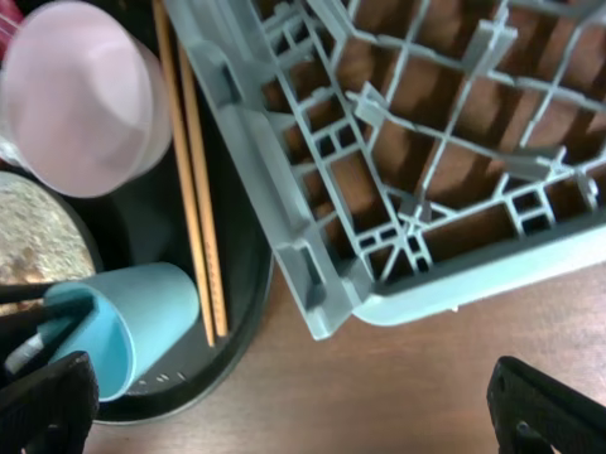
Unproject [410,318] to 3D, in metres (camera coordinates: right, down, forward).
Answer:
(0.062, 0.053, 0.240)

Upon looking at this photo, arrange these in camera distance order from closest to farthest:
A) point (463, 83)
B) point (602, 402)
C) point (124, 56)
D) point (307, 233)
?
point (307, 233) < point (463, 83) < point (602, 402) < point (124, 56)

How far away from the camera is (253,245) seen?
0.959 ft

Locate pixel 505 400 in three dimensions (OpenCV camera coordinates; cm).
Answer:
(4.4, 3.8, 9.0)

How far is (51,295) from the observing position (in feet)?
0.808

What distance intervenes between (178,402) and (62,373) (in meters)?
0.275

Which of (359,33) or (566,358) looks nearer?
(359,33)

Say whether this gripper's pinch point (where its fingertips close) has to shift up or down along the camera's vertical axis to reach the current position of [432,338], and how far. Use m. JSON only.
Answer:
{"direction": "down", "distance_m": 0.039}

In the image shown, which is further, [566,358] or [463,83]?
[566,358]

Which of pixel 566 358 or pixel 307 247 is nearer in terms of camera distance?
pixel 307 247

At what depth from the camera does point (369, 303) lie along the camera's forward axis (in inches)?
9.49

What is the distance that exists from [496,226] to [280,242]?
0.433 ft

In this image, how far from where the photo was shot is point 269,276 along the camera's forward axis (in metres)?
0.284

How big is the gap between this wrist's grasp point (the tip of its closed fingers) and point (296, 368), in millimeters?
220

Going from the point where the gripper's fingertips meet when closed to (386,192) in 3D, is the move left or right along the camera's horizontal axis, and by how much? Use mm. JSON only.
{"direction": "right", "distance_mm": 53}

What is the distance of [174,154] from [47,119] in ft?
0.307

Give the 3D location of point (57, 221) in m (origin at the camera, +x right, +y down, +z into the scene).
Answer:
(-0.204, -0.005, 0.330)

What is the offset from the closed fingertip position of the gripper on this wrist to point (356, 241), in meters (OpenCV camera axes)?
(0.036, -0.026, 0.157)

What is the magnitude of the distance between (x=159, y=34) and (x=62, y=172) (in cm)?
11.7

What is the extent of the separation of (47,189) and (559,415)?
1.192ft

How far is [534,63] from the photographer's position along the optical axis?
0.216 metres

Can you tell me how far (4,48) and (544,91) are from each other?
1.189 ft

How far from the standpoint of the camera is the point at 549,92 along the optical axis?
20.6cm

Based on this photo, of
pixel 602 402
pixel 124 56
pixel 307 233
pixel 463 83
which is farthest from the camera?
pixel 124 56

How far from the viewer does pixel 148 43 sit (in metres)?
0.285

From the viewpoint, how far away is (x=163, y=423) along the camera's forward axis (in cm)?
34.9

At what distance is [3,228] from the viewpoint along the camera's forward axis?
0.346 metres
